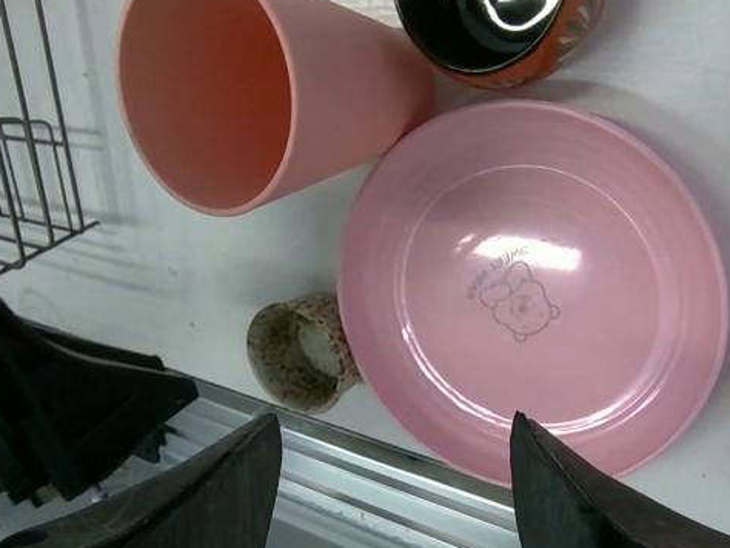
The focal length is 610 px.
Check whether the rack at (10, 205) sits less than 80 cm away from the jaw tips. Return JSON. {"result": true}
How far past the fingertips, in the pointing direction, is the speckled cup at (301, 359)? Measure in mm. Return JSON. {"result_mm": 176}
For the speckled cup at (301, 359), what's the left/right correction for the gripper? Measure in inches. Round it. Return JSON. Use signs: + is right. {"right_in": -3}
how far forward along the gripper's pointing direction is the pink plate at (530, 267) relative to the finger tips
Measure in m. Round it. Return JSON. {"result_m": 0.15}
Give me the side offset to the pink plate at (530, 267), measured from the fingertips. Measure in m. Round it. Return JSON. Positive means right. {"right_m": 0.06}
